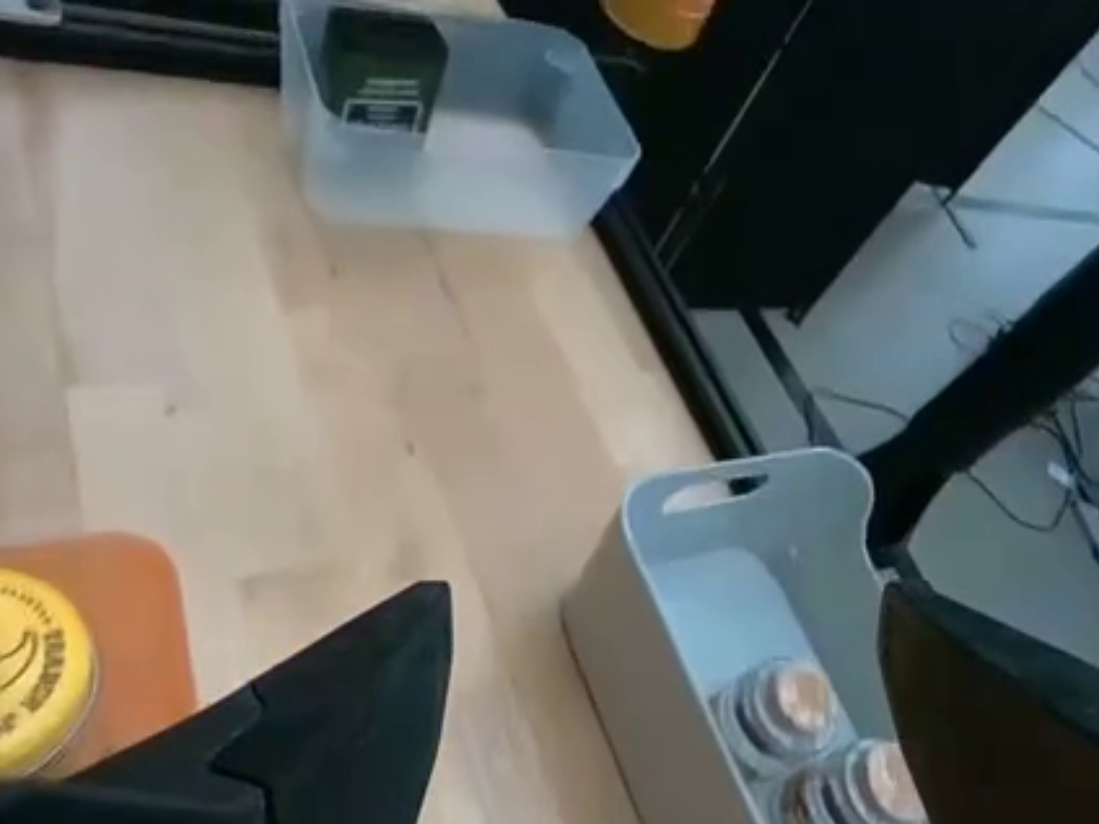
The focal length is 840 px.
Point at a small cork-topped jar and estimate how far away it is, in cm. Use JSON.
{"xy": [776, 711], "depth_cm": 31.8}
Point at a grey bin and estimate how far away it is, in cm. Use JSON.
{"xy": [729, 581], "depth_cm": 41.4}
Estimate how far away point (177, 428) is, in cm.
34.5
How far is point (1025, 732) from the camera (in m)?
0.075
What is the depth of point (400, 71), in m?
0.430
